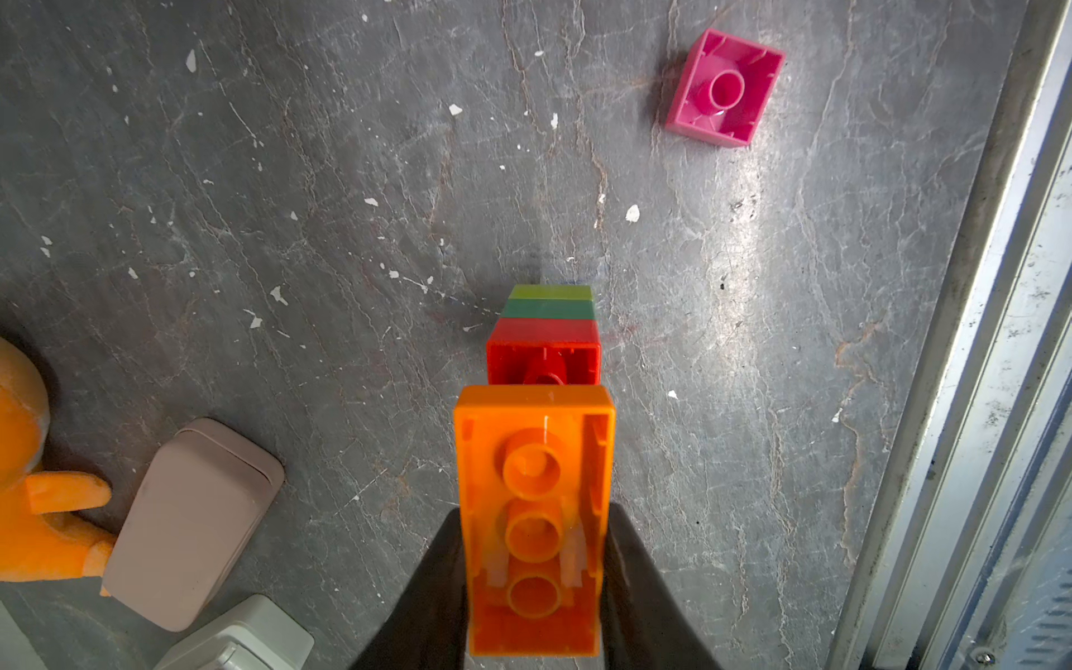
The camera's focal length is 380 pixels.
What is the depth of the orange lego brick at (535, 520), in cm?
7.9
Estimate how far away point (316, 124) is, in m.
0.184
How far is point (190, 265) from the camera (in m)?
0.214
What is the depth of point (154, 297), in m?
0.222
